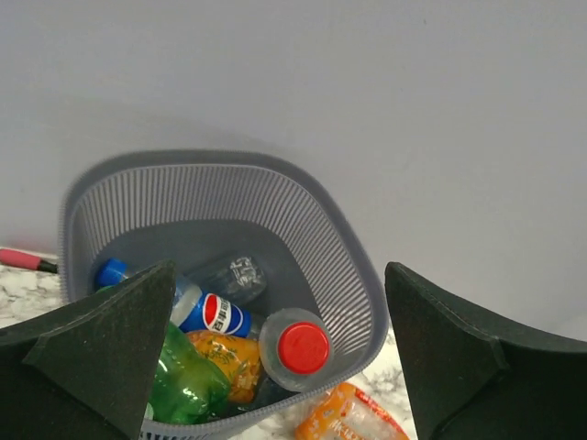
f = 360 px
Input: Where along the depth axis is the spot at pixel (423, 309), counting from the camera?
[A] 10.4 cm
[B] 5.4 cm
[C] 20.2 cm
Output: A
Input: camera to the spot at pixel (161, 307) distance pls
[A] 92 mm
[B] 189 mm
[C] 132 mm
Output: C
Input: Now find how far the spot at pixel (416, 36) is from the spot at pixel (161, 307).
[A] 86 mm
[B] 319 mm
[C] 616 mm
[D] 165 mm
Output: B
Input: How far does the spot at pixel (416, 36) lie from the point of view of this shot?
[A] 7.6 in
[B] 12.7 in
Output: B
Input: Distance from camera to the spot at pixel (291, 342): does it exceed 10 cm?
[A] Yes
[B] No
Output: A
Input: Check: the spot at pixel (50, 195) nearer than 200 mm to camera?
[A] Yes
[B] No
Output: B
